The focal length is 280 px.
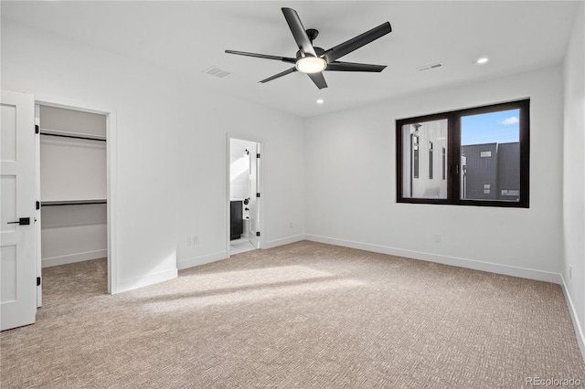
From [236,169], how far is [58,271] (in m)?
3.94

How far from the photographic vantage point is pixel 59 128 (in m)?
4.43

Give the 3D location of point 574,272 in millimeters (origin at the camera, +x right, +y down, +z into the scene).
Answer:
(2624, 727, 2613)

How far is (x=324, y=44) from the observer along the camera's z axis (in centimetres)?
307

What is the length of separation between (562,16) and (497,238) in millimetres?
2743

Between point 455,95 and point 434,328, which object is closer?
point 434,328

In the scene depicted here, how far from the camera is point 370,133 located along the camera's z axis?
537 centimetres

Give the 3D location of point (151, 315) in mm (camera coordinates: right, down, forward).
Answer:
(-1373, 1177, 2730)

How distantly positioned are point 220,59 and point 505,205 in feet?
14.3

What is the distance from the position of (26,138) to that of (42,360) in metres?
1.91

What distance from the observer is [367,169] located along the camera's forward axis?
542cm

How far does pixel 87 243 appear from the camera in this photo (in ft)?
15.6

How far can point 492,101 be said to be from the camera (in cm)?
406

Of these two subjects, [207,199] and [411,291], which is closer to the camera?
[411,291]

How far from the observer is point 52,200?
4383 millimetres

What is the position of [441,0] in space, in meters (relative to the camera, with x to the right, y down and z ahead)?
(1.24, -1.62, 2.34)

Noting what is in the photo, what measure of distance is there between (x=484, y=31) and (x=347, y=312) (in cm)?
311

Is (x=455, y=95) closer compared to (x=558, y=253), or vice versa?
(x=558, y=253)

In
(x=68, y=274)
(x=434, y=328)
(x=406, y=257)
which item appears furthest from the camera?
(x=406, y=257)

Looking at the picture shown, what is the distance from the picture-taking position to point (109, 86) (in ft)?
10.6

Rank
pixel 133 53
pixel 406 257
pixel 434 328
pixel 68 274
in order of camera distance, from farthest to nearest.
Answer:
pixel 406 257 > pixel 68 274 > pixel 133 53 > pixel 434 328

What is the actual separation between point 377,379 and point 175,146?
351 cm

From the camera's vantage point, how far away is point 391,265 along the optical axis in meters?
4.43
